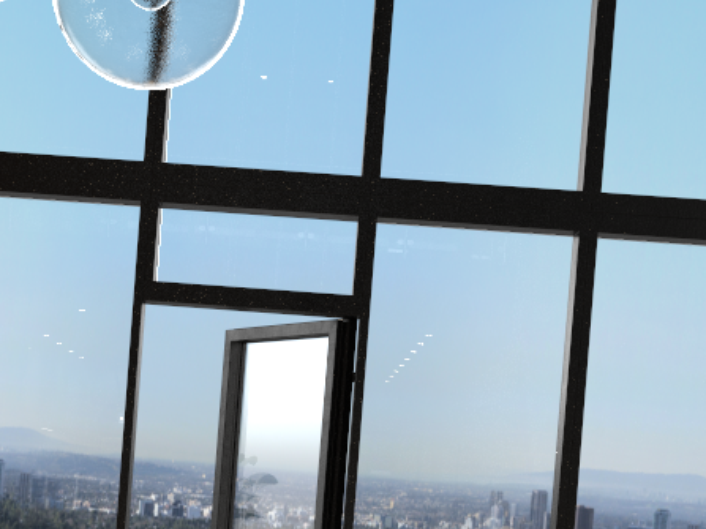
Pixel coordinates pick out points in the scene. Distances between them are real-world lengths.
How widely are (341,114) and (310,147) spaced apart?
181 millimetres

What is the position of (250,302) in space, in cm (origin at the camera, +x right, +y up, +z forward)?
(-40, -15, 544)

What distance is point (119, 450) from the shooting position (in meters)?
5.44

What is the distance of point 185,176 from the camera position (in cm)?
551

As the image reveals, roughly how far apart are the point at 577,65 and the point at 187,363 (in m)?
17.7

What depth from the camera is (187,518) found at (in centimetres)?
2251

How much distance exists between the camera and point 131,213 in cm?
559

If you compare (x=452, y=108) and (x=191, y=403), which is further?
(x=191, y=403)

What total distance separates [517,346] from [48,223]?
76.2 inches

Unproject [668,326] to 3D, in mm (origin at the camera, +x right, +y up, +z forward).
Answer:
(1242, -254, 5609)

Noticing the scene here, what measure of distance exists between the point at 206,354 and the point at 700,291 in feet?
58.3

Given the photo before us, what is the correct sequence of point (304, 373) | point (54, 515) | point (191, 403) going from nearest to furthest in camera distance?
point (54, 515), point (304, 373), point (191, 403)

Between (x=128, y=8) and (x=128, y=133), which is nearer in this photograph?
(x=128, y=8)

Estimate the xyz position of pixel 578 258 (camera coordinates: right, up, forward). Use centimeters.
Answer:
(87, 1, 553)

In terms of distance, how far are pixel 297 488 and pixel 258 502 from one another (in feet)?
0.97

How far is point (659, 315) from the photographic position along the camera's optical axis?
5610 millimetres

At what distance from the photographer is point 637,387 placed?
5562 millimetres

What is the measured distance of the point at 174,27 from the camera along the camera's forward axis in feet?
5.56

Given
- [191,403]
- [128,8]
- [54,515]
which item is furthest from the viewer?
[191,403]

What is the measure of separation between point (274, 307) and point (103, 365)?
2.38 ft

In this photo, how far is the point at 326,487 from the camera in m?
5.42

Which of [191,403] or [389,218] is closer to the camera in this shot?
[389,218]

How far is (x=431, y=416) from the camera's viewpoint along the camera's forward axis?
551 centimetres
